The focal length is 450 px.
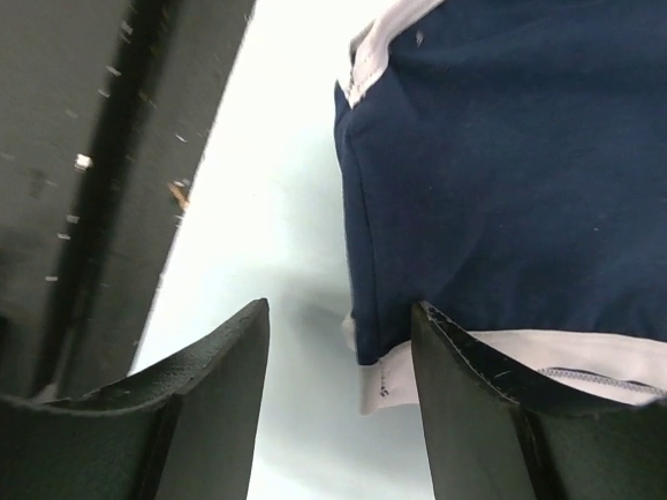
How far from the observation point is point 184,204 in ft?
0.58

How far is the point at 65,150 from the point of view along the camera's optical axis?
155 millimetres

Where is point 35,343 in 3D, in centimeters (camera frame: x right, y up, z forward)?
(-11.3, -3.6, 17.0)

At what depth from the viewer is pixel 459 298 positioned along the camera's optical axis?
152 millimetres

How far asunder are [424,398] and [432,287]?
0.135ft

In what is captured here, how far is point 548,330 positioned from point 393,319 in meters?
0.06

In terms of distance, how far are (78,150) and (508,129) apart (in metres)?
0.14

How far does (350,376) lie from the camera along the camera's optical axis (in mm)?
172

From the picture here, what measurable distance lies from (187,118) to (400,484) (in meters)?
0.17

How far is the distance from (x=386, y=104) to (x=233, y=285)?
8.3 cm

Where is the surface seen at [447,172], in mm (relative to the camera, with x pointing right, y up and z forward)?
(37, 25, 144)

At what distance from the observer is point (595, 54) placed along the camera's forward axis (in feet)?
0.44

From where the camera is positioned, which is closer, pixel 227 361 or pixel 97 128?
pixel 227 361

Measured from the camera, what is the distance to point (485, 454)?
6.9 cm

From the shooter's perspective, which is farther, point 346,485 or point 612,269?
point 346,485

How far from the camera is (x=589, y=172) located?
5.68 inches

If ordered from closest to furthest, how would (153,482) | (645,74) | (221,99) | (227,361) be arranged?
1. (153,482)
2. (227,361)
3. (645,74)
4. (221,99)

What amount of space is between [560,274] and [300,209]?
92mm

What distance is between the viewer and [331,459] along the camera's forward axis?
0.18 meters

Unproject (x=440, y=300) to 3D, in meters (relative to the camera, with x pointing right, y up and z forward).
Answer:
(0.036, -0.017, 0.151)

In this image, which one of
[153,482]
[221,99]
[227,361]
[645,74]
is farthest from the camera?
[221,99]

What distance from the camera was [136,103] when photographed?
16.7 centimetres

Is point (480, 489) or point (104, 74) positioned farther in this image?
point (104, 74)
